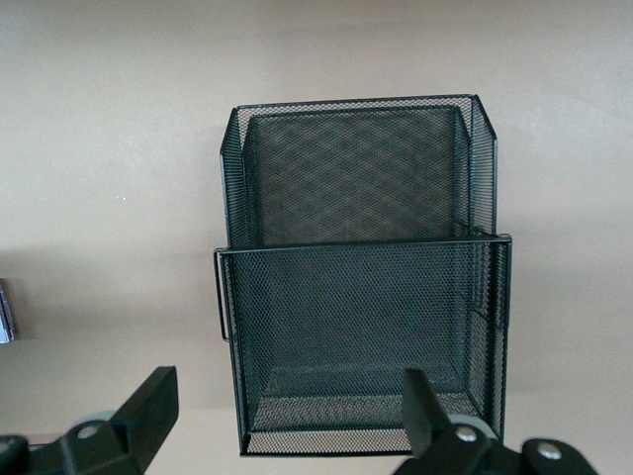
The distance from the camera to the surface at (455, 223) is 460 mm.
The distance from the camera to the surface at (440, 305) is 466 mm.
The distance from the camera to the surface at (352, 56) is 443 mm.
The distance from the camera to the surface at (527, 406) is 503 mm.
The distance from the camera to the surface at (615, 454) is 507 mm.
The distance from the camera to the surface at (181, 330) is 506 mm.
